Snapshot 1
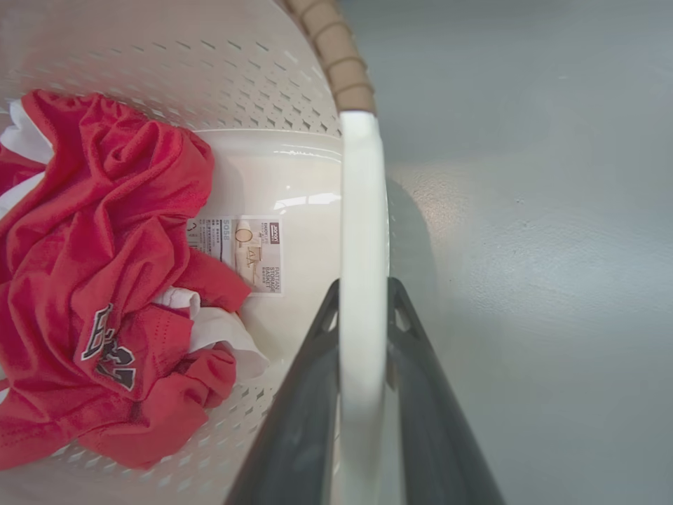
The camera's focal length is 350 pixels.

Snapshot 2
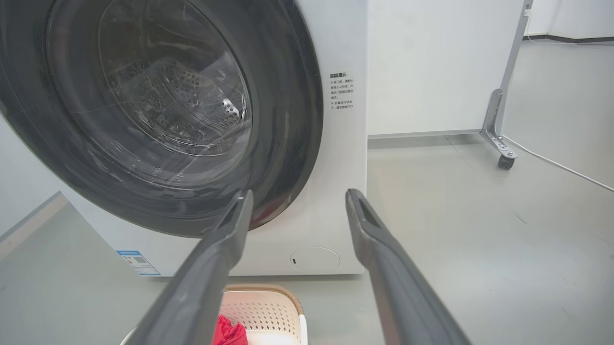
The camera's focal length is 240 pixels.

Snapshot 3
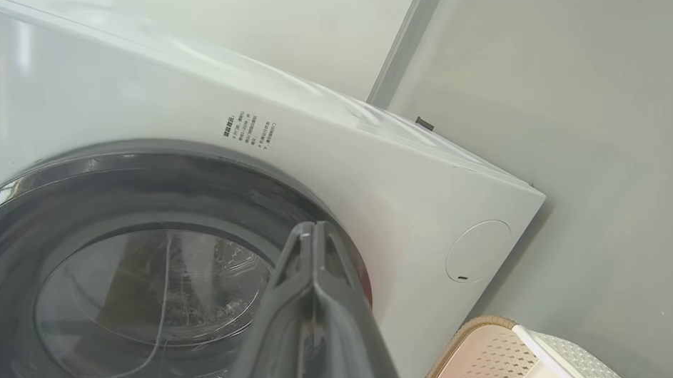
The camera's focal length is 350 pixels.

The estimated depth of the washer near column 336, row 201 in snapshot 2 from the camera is 42.6 cm.
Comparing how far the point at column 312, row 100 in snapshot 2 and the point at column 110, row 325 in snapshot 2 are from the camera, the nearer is the point at column 312, row 100 in snapshot 2.
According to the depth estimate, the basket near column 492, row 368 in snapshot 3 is 46.2 cm from the camera.
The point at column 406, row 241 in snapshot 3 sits 47.2 cm from the camera.
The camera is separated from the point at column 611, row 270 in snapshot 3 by 43.3 cm.
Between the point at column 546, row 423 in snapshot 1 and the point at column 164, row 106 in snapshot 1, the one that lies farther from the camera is the point at column 164, row 106 in snapshot 1.
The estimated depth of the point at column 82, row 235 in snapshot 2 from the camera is 90.7 cm.
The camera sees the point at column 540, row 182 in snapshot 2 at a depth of 76.3 cm.
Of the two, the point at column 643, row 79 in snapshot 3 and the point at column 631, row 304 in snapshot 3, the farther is the point at column 643, row 79 in snapshot 3.
